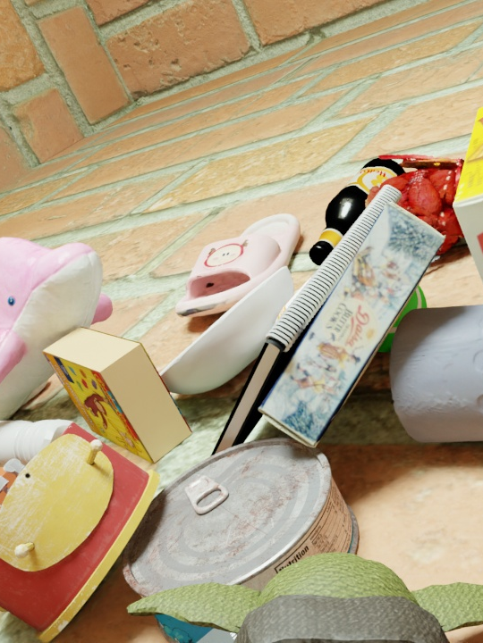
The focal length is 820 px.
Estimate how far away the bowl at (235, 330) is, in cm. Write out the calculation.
Edge pixels: (169, 390), (293, 282)
Actual size across the line of sight ≈ 13.9 cm
Size in pixels = √((293 - 169)² + (390 - 282)²) = 164 px
Depth = focal length · actual size / size in pixels = 820 · 13.9 / 164 = 69.5 cm
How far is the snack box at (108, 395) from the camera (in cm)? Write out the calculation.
Edge pixels: (79, 327), (159, 459)
Actual size across the line of sight ≈ 12.8 cm
Size in pixels = √((159 - 79)² + (459 - 327)²) = 154 px
Depth = focal length · actual size / size in pixels = 820 · 12.8 / 154 = 68.2 cm
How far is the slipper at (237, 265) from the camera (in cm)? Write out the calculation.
Edge pixels: (175, 310), (297, 220)
Actual size across the line of sight ≈ 16.8 cm
Size in pixels = √((297 - 175)² + (310 - 220)²) = 152 px
Depth = focal length · actual size / size in pixels = 820 · 16.8 / 152 = 90.6 cm
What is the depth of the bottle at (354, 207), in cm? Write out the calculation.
Edge pixels: (397, 157), (309, 254)
Actual size across the line of sight ≈ 14.0 cm
Size in pixels = √((397 - 309)² + (254 - 157)²) = 131 px
Depth = focal length · actual size / size in pixels = 820 · 14.0 / 131 = 87.6 cm
